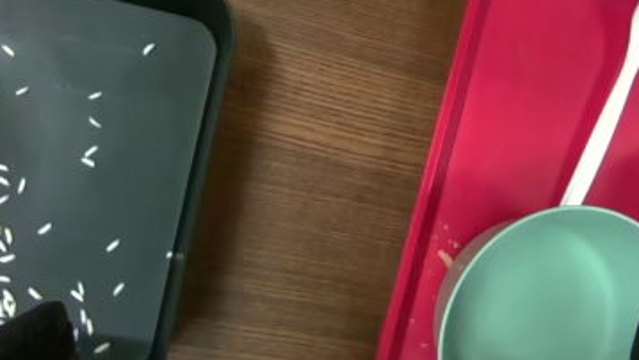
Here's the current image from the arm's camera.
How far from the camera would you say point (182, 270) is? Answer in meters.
0.253m
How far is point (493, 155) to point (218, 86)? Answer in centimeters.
13.9cm
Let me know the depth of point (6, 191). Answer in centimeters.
26.2cm
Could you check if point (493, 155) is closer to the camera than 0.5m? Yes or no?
yes
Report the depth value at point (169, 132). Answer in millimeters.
269mm
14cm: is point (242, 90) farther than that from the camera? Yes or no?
yes
